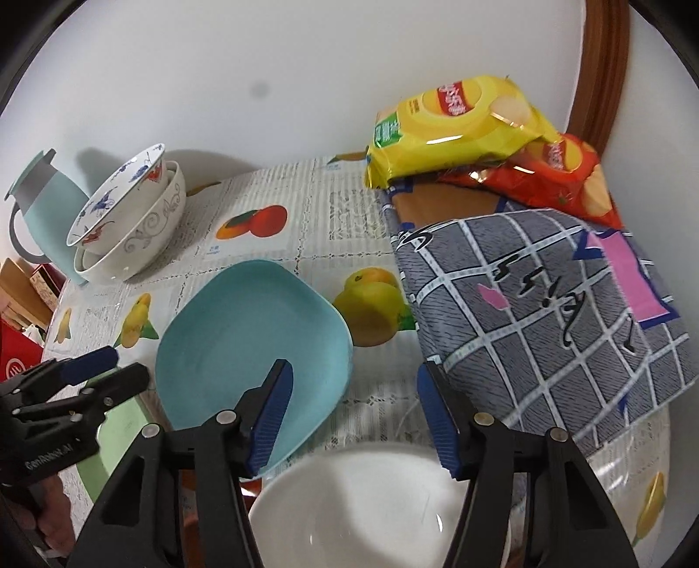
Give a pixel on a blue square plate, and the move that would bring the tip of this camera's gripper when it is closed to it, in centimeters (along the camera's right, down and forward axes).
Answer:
[249,345], offset (-8.0, -0.1, 5.7)

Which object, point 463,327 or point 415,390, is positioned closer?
point 463,327

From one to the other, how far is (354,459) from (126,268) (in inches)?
11.49

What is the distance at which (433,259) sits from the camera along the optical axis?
159mm

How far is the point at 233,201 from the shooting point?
0.976 ft

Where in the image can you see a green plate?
(118, 432)

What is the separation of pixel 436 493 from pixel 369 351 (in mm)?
105

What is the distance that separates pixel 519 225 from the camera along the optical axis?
165mm

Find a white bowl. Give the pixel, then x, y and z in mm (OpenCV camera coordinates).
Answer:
(362, 502), at (4, 112, 116)

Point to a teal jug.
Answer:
[48, 205]

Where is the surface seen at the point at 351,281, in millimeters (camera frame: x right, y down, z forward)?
(-3, -13, 211)

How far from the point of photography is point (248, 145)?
1.009ft

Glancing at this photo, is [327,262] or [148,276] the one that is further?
[148,276]

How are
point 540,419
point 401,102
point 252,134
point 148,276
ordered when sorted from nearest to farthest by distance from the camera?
1. point 540,419
2. point 401,102
3. point 148,276
4. point 252,134

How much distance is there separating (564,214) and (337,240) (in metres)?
0.207

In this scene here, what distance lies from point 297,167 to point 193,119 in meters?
0.171

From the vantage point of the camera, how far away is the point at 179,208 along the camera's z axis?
25.3cm

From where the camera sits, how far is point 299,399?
0.164 m

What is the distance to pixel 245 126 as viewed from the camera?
11.16 inches

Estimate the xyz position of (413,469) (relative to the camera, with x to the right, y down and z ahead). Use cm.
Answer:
(2.6, 7.7, 10.1)

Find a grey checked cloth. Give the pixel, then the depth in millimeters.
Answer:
[546,314], 148 millimeters

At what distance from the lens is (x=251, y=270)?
0.644 feet
